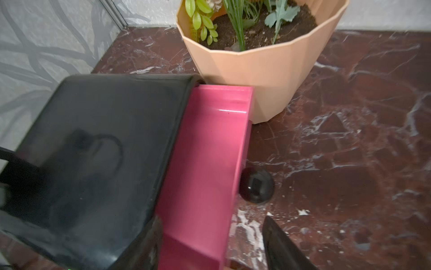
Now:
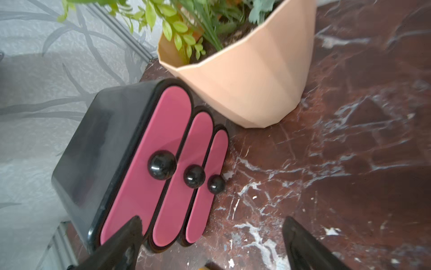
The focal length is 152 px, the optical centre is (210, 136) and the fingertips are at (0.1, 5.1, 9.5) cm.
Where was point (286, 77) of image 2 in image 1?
[295, 85]
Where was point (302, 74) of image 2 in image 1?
[298, 85]
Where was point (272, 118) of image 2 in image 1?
[267, 116]
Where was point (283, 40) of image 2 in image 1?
[308, 53]
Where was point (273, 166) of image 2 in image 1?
[260, 159]
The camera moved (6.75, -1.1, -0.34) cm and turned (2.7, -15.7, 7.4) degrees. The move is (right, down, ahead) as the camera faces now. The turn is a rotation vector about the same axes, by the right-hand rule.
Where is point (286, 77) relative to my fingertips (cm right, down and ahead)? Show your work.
Same point in image 1: (295, 85)
Lens distortion: small
Corrected for the turn = (295, 85) rotated by (-2.7, 15.7, -7.4) degrees = (350, 67)
Disparity in x = 350 - 286 = 64 px
Pixels from centre = 350 - 210 = 140 px
Depth = (focal length * move right - pixels from centre * move ahead) / disparity = (152 * 6.75 - 140 * (-0.34)) / 64 = (1026 - (-47.6)) / 64 = 1073.6 / 64 = 16.8 cm
Right of the camera: about 8.4 cm
Down from the camera: about -6.2 cm
Offset = (right, down, depth) - fingertips = (8.4, -6.2, 16.8) - (0.1, 5.1, 9.5) = (8.3, -11.3, 7.3) cm
Between the fingers? no
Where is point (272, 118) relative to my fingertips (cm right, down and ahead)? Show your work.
Same point in image 1: (267, 116)
Lens distortion: small
Corrected for the turn = (267, 116) rotated by (-2.7, 15.7, -7.4) degrees = (317, 110)
Disparity in x = 317 - 272 = 45 px
Pixels from centre = 317 - 210 = 107 px
Depth = (focal length * move right - pixels from centre * move ahead) / disparity = (152 * 6.75 - 107 * (-0.34)) / 45 = (1026 - (-36.38)) / 45 = 1062.38 / 45 = 23.6 cm
Right of the camera = (x - centre x) * depth / focal length = (272 - 210) * 23.6 / 152 = 9.6 cm
Down from the camera = (y - centre y) * depth / focal length = (118 - 136) * 23.6 / 152 = -2.8 cm
Offset = (right, down, depth) - fingertips = (9.6, -2.8, 23.6) - (0.1, 5.1, 9.5) = (9.5, -7.9, 14.1) cm
Between the fingers? no
